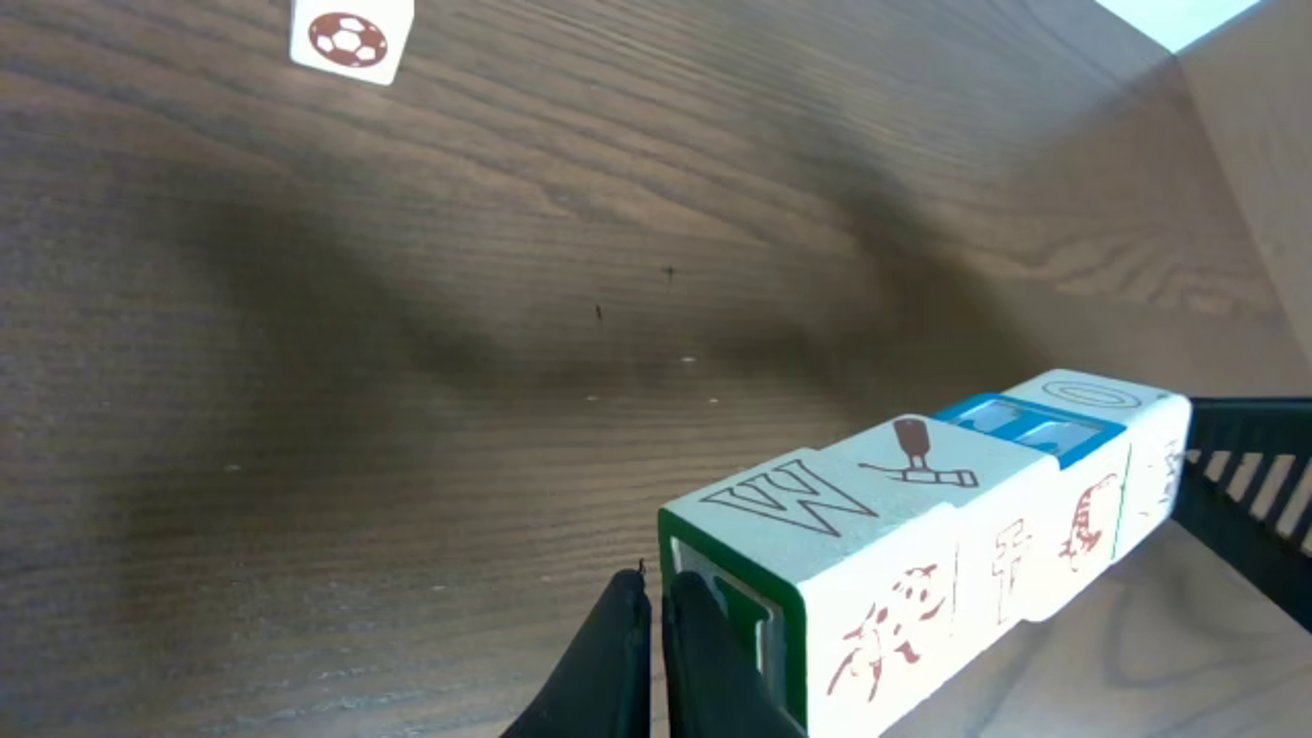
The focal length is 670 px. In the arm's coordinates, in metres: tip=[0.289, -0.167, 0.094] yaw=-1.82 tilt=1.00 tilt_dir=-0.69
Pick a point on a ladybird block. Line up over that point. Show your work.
Ladybird block: at (349, 31)
Where the gripper would land: (656, 606)
Gap right in the picture ≈ -0.056 m
Gap up in the picture ≈ 0.156 m
Picture right, in the arm's axes = (cos(yaw), sin(yaw)) = (cos(-1.82), sin(-1.82)) = (-0.247, -0.969)
Picture up, in the arm's axes = (-sin(yaw), cos(yaw)) = (0.969, -0.247)
Move = gap right × picture right + gap up × picture up = -0.056 × (-0.247, -0.969) + 0.156 × (0.969, -0.247) = (0.165, 0.016) m
New position = tip + move = (0.289, -0.167) + (0.165, 0.016) = (0.454, -0.151) m
Distance to move = √(0.165² + 0.016²) = 0.166 m
Lined up before the move (within 0.02 m)? 0.166 ≥ 0.02, so no
